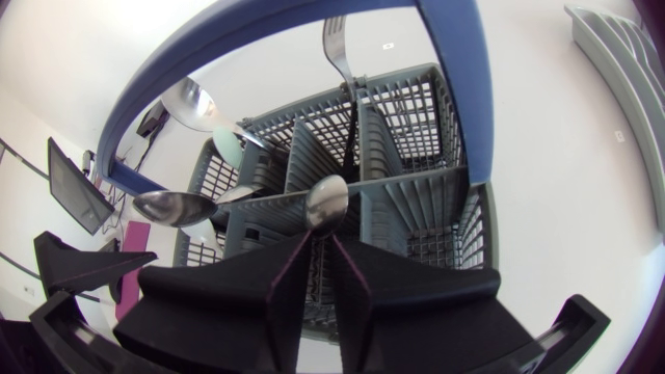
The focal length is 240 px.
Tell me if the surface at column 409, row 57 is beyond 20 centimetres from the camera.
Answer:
Yes.
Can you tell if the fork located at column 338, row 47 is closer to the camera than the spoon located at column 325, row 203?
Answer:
No.
